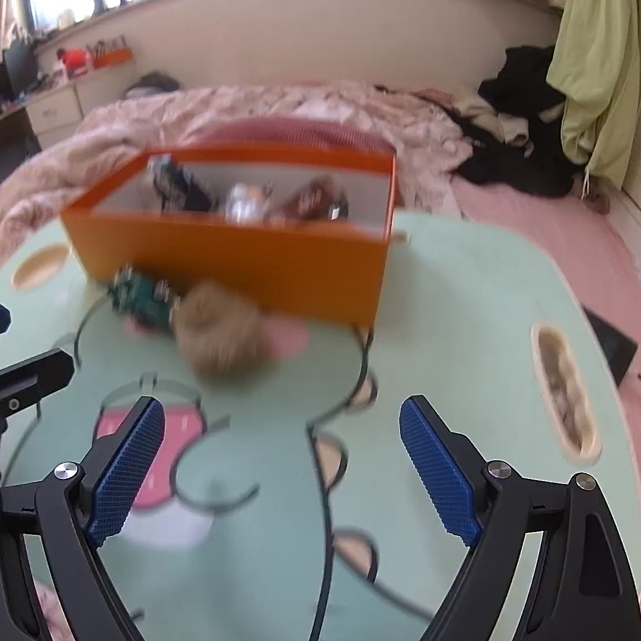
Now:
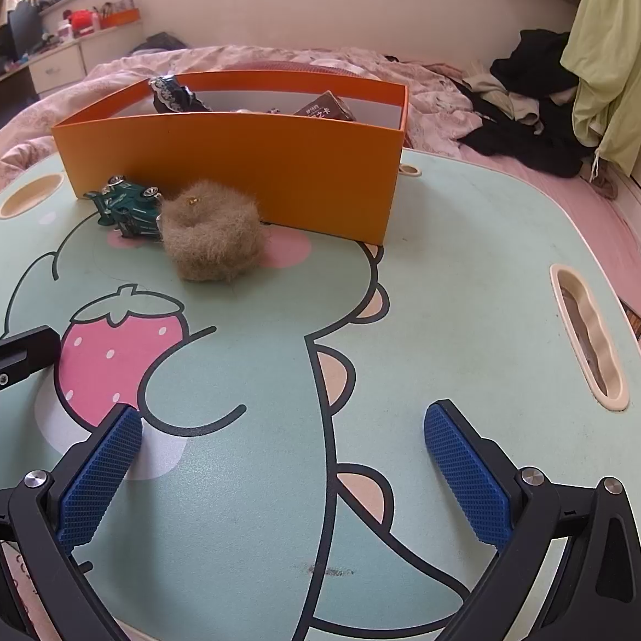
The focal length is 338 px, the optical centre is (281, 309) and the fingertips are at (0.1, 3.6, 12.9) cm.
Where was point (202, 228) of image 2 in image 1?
[212, 334]
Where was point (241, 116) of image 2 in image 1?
[239, 229]
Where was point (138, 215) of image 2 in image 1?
[151, 310]
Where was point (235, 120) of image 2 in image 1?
[234, 231]
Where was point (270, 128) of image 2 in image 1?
[267, 239]
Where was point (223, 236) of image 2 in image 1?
[231, 344]
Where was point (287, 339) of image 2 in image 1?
[289, 428]
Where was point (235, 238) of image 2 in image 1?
[242, 346]
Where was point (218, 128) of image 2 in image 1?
[219, 235]
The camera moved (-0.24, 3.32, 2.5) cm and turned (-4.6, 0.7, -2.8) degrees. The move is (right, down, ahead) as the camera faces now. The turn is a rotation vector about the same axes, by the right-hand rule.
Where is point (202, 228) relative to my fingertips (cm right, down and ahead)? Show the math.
Same point in image 1: (212, 334)
Lens distortion: small
Without the rotation = (212, 334) rotated by (4.6, -0.7, 2.8) degrees = (207, 303)
Disparity in y = 303 - 228 = 75 px
Pixels from centre = 303 - 309 = -6 px
Depth = (focal length · move down - pixels from centre · move ahead) / disparity = (338 · 3.32 - (-6) · 2.5) / 75 = (1122.16 - (-15)) / 75 = 1137.16 / 75 = 15.2 cm
Right of the camera ≈ -3.7 cm
Down from the camera ≈ -3.8 cm
Offset = (right, down, depth) - fingertips = (-3.7, -3.8, 15.2) - (0.1, 3.6, 12.9) = (-3.8, -7.4, 2.3) cm
Is that point where the fingertips would close? no
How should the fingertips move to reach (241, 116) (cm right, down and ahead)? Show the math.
Same point in image 1: (239, 229)
Lens distortion: too large to triangulate
Estimated depth ≈ 14.1 cm
Right of the camera ≈ -1.9 cm
Down from the camera ≈ -9.1 cm
Offset = (right, down, depth) - fingertips = (-1.9, -9.1, 14.1) - (0.1, 3.6, 12.9) = (-2.0, -12.7, 1.2) cm
Is that point where the fingertips would close? no
